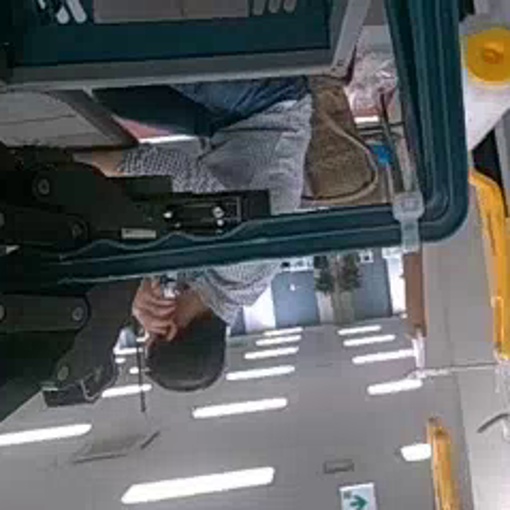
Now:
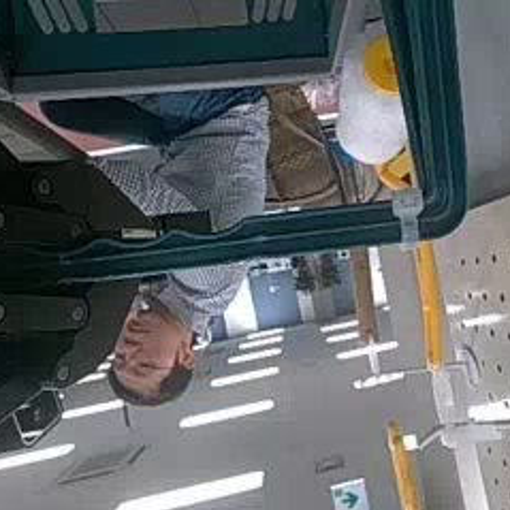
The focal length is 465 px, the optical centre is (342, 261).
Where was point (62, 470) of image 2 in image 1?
[78, 449]
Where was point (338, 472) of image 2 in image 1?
[347, 475]
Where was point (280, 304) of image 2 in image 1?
[299, 303]
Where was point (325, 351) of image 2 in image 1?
[342, 353]
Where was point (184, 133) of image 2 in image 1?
[227, 126]
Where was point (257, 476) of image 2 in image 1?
[266, 472]
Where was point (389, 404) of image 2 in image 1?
[403, 412]
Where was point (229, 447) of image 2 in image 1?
[240, 440]
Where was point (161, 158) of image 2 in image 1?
[202, 150]
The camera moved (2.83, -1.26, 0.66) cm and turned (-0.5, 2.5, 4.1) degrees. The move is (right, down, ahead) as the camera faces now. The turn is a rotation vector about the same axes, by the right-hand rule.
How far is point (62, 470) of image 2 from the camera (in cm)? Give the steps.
Match in image 1: (78, 449)
Lens distortion: small
Without the rotation = (78, 449) rotated by (0.5, -2.5, -4.1) degrees = (66, 469)
Parallax in x = 66 - 62 = 4 px, too small to triangulate
Estimated depth: about 372.7 cm
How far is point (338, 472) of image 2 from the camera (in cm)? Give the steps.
Match in image 1: (347, 475)
Lens distortion: small
Without the rotation = (347, 475) rotated by (0.5, -2.5, -4.1) degrees = (342, 470)
Parallax in x = 342 - 338 = 4 px, too small to triangulate
Estimated depth: about 307.6 cm
